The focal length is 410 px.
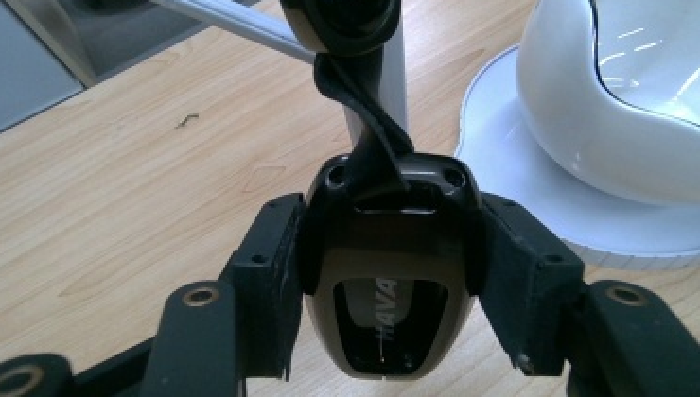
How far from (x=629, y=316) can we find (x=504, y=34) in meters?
0.292

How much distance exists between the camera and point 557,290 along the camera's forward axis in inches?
2.82

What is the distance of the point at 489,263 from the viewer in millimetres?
91

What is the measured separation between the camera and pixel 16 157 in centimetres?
31.3

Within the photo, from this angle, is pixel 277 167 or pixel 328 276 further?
pixel 277 167

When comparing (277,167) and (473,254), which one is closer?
(473,254)

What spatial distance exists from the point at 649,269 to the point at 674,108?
0.314ft

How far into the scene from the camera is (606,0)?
20.9 centimetres

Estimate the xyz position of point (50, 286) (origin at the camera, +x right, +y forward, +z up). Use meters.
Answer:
(-0.184, 0.248, -0.054)

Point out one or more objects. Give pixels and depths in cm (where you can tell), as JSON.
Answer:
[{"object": "black strap", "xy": [367, 118]}, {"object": "thin white peg", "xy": [220, 19], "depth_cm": 10.6}, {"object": "dark brown key fob", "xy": [385, 295], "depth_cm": 10.5}]

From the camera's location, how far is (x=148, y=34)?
1456 mm

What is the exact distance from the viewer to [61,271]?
252 millimetres

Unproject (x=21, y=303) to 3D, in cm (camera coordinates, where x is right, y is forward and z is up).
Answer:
(-19.9, 24.4, -6.4)

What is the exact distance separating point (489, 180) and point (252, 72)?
0.666 feet

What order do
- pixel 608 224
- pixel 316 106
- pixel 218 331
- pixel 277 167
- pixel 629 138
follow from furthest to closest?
1. pixel 316 106
2. pixel 277 167
3. pixel 608 224
4. pixel 629 138
5. pixel 218 331

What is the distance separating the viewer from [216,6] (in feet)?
0.341

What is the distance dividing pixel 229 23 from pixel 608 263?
8.04 inches

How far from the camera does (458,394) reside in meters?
0.186
